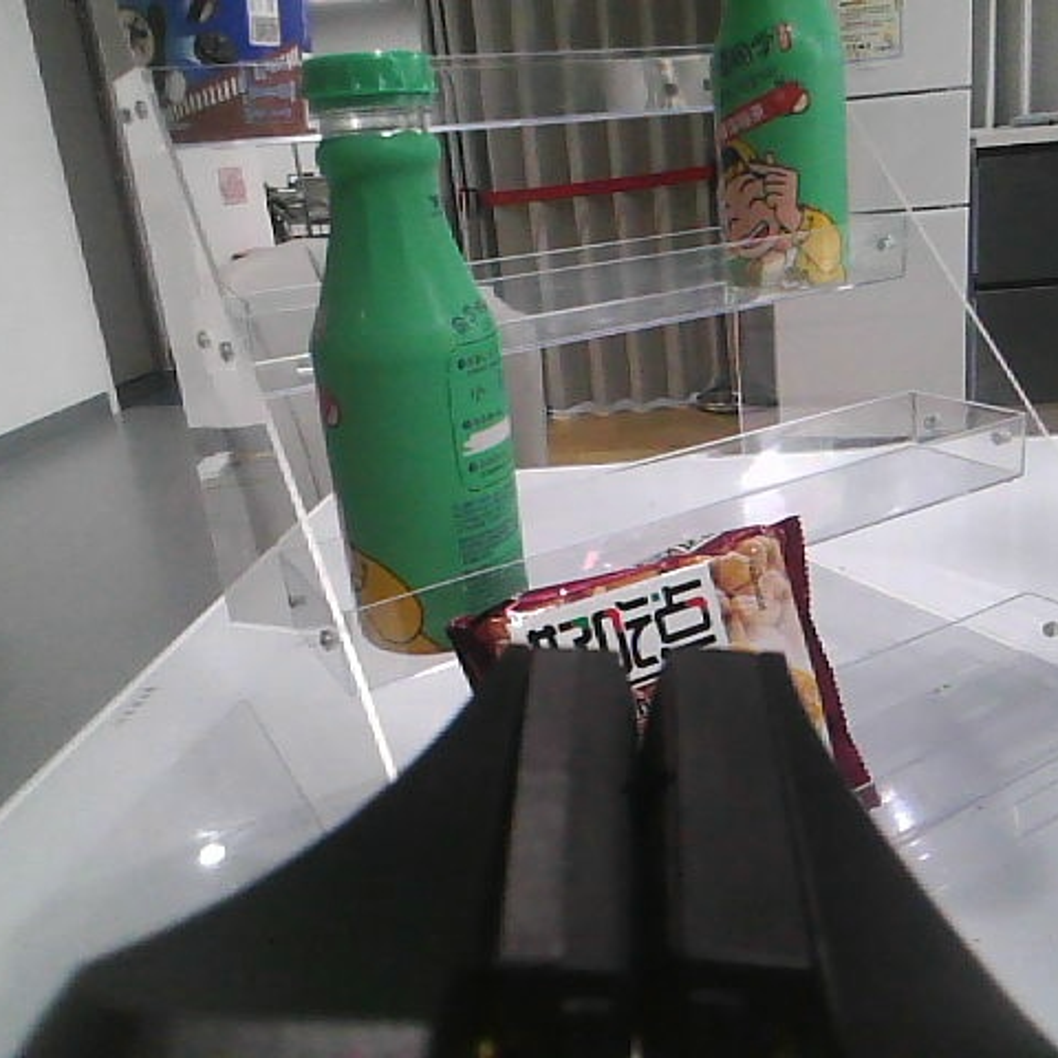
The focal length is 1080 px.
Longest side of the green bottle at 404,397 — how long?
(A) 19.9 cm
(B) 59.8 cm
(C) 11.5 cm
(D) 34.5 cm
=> A
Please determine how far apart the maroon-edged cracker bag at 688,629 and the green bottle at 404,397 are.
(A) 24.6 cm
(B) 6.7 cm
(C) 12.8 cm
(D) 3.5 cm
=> C
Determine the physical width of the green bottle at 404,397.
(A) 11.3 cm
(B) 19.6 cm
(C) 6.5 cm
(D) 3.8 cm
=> C
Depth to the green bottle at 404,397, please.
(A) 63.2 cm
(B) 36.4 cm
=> B
